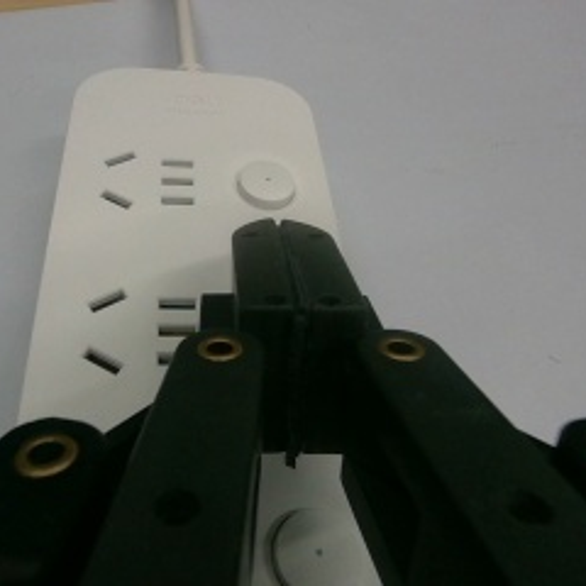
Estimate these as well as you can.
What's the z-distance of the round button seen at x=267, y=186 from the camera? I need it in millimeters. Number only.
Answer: 130
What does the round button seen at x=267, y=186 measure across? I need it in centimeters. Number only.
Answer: 1.4
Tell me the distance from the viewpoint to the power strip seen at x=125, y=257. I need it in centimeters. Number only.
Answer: 11.5
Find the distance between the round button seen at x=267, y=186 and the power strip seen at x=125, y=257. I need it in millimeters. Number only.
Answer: 39
